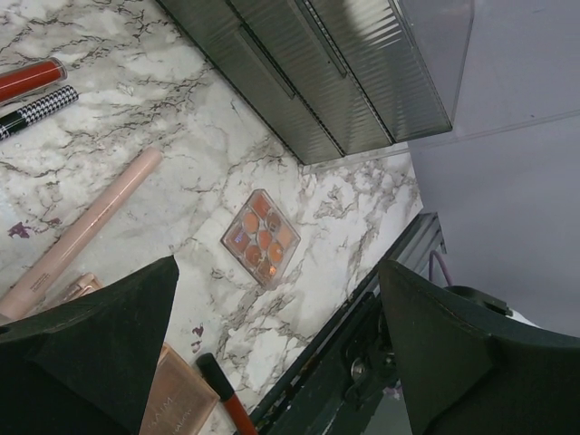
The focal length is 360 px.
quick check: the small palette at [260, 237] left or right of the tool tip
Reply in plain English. Compared with the jaws, the small palette at [260, 237] is off to the left.
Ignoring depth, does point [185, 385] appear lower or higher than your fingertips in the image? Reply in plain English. In the image, point [185, 385] appears lower than the fingertips.
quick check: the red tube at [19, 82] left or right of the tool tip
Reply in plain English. Compared with the jaws, the red tube at [19, 82] is off to the left.
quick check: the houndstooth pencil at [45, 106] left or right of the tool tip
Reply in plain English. Compared with the jaws, the houndstooth pencil at [45, 106] is off to the left.
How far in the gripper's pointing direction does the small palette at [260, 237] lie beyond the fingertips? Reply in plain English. Along the tool axis, the small palette at [260, 237] sits beyond the tool tip by 11.3 cm.
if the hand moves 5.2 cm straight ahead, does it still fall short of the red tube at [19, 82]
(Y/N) Y.
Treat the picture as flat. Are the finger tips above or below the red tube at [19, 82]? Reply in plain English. In the picture, the finger tips are below the red tube at [19, 82].
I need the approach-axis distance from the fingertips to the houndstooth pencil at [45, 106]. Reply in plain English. In the gripper's forward direction, the gap from the tips to the houndstooth pencil at [45, 106] measures 9.6 cm.
